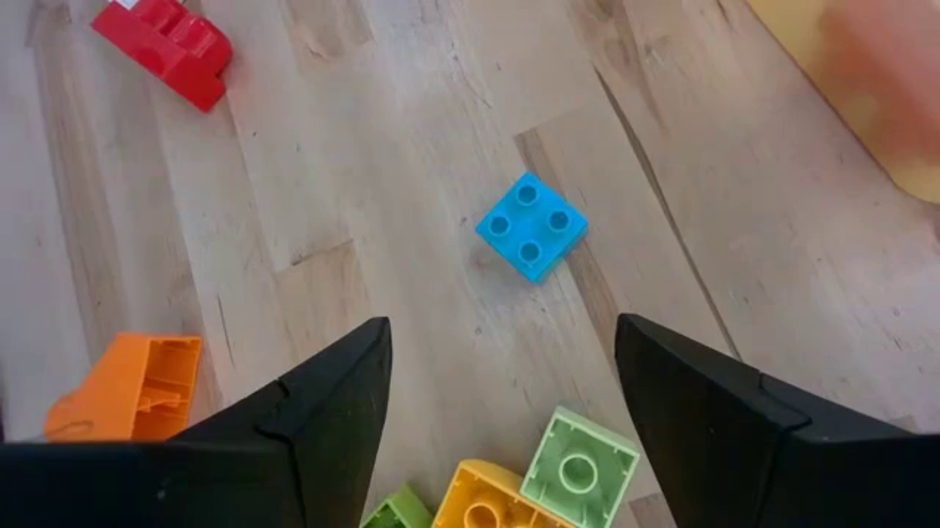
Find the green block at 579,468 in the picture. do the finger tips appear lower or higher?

Higher.

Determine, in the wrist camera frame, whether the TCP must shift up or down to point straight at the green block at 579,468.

Down.

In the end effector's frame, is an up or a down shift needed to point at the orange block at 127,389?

Down.

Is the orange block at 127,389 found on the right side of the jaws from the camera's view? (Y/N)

N.

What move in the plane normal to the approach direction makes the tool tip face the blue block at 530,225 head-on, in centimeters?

1.3 cm right, 0.4 cm up.

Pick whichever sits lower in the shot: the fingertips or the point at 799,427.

The point at 799,427.

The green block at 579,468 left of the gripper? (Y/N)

N.

